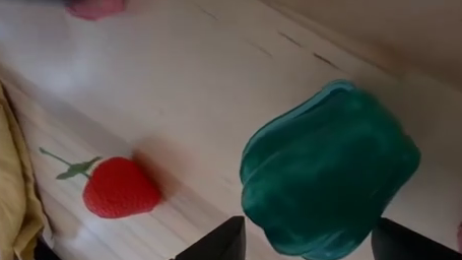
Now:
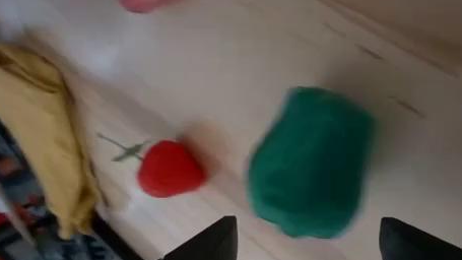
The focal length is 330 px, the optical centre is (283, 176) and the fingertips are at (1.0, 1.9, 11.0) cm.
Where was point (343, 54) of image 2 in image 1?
[301, 62]
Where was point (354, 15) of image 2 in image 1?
[308, 23]
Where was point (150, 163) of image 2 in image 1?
[100, 180]
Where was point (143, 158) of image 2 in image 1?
[91, 176]
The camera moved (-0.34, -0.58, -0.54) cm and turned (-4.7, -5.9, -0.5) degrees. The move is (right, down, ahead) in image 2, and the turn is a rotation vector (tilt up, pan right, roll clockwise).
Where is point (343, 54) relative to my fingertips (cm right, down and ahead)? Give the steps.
Same point in image 1: (301, 62)
Lens distortion: small
Without the rotation = (301, 62) rotated by (4.7, 5.9, 0.5) degrees = (338, 30)
Parallax in y = 30 - 54 = -24 px
Pixels from centre = 30 - 176 = -146 px
Depth = (focal length * move down - pixels from centre * move ahead) / parallax = (330 * (-0.58) - (-146) * (-0.54)) / (-24) = (-191.4 - 78.84) / (-24) = -270.24 / (-24) = 11.3 cm
Right of the camera = (x - centre x) * depth / focal length = (343 - 283) * 11.3 / 330 = 2.1 cm
Down from the camera = (y - centre y) * depth / focal length = (54 - 176) * 11.3 / 330 = -4.2 cm
Offset = (right, down, depth) - fingertips = (2.1, -4.2, 11.3) - (1.0, 1.9, 11.0) = (1.1, -6.1, 0.3) cm
If I closed now, would that point be between the fingertips? no
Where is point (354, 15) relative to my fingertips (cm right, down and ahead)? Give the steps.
Same point in image 1: (308, 23)
Lens distortion: small
Without the rotation = (308, 23) rotated by (4.7, 5.9, 0.5) degrees = (346, -13)
Parallax in y = -13 - 15 = -28 px
Pixels from centre = -13 - 176 = -189 px
Depth = (focal length * move down - pixels from centre * move ahead) / parallax = (330 * (-0.58) - (-189) * (-0.54)) / (-28) = (-191.4 - 102.06) / (-28) = -293.46 / (-28) = 10.5 cm
Right of the camera = (x - centre x) * depth / focal length = (354 - 283) * 10.5 / 330 = 2.3 cm
Down from the camera = (y - centre y) * depth / focal length = (15 - 176) * 10.5 / 330 = -5.1 cm
Offset = (right, down, depth) - fingertips = (2.3, -5.1, 10.5) - (1.0, 1.9, 11.0) = (1.3, -7.0, -0.5) cm
If I closed now, would that point be between the fingertips? no
